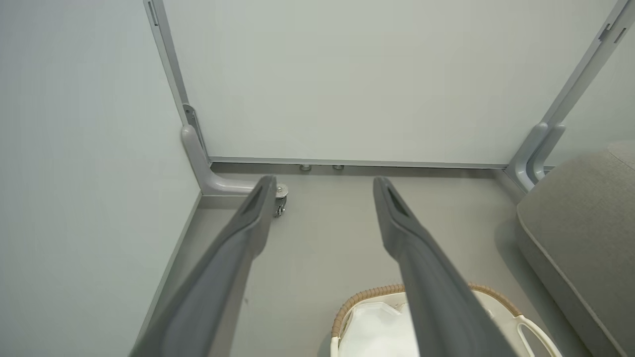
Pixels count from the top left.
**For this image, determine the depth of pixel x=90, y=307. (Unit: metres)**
0.259 m

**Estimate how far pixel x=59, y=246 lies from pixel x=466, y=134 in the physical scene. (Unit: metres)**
0.827 m

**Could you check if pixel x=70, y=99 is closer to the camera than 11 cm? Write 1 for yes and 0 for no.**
0

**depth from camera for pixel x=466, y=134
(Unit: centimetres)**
67.3 cm

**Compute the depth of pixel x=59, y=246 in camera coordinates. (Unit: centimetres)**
22.2 cm

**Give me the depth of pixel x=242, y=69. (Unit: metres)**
0.521 m

